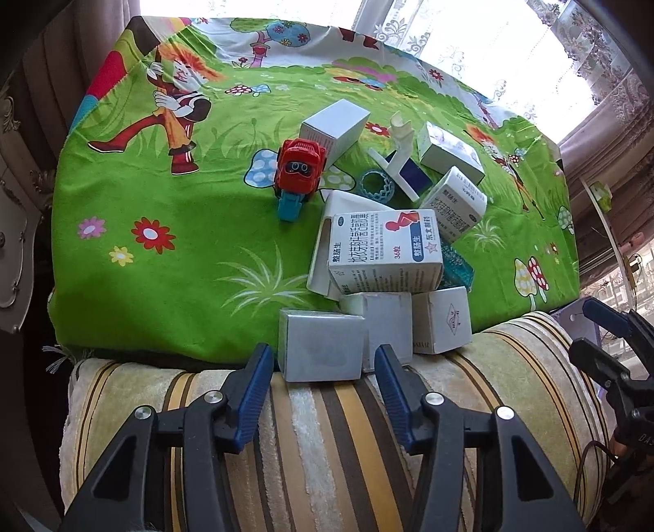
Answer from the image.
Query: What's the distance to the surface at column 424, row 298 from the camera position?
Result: 14.8 centimeters
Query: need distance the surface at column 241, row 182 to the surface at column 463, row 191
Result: 17.9 centimeters
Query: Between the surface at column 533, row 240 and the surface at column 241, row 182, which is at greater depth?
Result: The surface at column 533, row 240
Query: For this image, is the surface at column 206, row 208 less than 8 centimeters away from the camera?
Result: No
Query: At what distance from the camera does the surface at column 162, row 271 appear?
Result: 14.6 centimeters
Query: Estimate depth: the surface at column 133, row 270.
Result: 12.9 centimeters
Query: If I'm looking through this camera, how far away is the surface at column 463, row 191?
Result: 15.9 centimeters
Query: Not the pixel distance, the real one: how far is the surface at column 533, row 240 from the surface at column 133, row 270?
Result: 50.6 centimeters
